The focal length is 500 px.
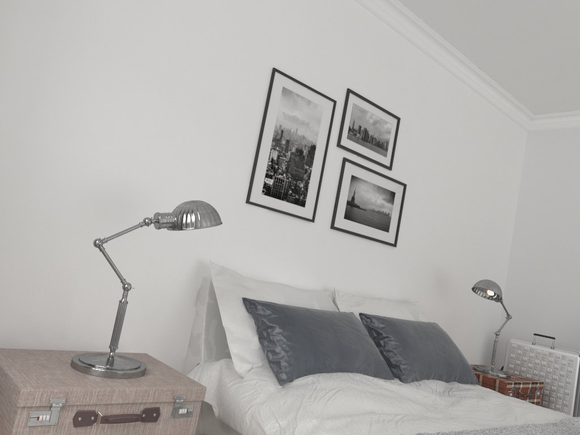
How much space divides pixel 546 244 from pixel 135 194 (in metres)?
4.00

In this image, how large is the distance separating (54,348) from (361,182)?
7.07 feet

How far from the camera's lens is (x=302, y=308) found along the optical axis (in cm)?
258

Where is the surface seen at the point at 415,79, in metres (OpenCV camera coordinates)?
(0.96, -1.06, 3.85)

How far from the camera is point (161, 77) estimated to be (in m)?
2.47

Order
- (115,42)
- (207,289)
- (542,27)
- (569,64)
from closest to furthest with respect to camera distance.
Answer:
(115,42)
(207,289)
(542,27)
(569,64)

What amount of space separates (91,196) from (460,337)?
3.47 metres

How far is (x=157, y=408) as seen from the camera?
175cm

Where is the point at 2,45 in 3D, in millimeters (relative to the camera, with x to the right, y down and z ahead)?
(-1155, -693, 2018)

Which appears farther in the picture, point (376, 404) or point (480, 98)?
point (480, 98)

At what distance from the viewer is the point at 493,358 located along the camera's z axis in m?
3.88

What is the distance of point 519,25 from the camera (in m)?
3.53

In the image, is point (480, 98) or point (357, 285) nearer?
point (357, 285)

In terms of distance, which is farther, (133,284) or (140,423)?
(133,284)

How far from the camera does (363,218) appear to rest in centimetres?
352

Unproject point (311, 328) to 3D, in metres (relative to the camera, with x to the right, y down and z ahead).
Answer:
(0.11, 0.54, 2.44)

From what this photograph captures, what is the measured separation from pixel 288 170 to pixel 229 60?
28.4 inches

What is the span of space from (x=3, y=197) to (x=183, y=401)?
3.61 feet

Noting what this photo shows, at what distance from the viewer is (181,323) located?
2.61 meters

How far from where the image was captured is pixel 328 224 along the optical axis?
3.30 m

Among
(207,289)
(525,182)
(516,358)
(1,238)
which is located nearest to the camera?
(1,238)

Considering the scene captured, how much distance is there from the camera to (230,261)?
9.18ft

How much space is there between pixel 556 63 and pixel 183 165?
313 cm
